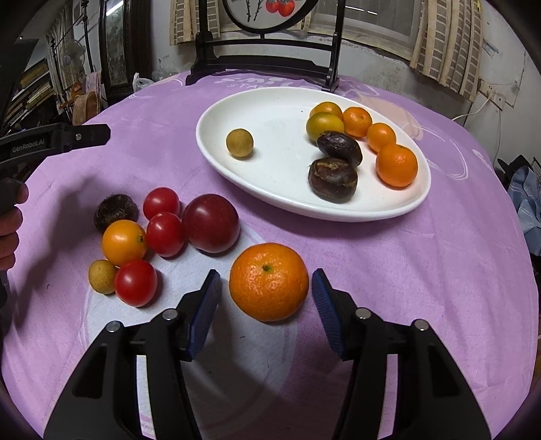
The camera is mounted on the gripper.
From the viewpoint of this photo, pixel [383, 327] is 64 millimeters away.
From the viewpoint of this photo, pixel [264, 324] is 112 millimeters away.
From the viewpoint of this photo, pixel [374, 208] is 158 millimeters away.
From the viewpoint of this photo, pixel [418, 328] is 60 millimeters away.
From the viewpoint of this photo, pixel [364, 72] is 734 millimeters away.
From the viewpoint of this photo, pixel [108, 198] is 147 millimeters away.
The estimated depth of pixel [200, 49] from the camera is 382 millimeters.
